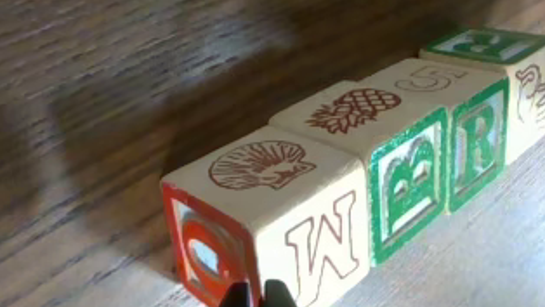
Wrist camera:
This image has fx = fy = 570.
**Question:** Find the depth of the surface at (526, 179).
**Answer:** 257 mm

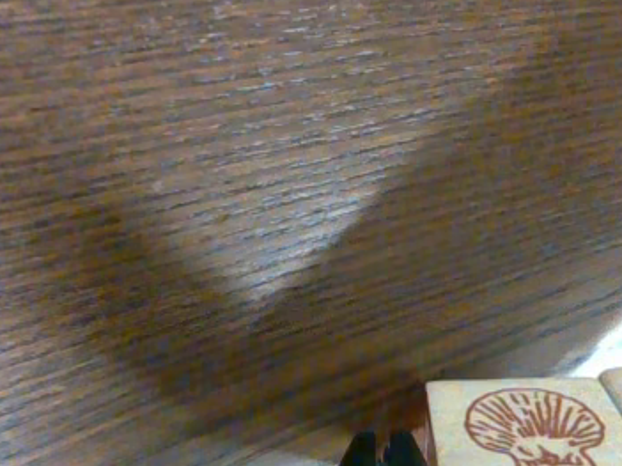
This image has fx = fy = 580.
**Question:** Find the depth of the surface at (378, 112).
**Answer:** 82 mm

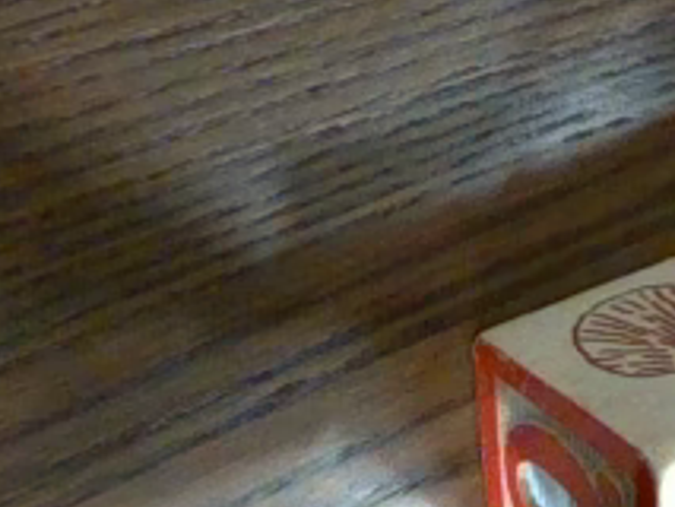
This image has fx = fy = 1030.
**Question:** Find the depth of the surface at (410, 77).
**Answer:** 98 mm

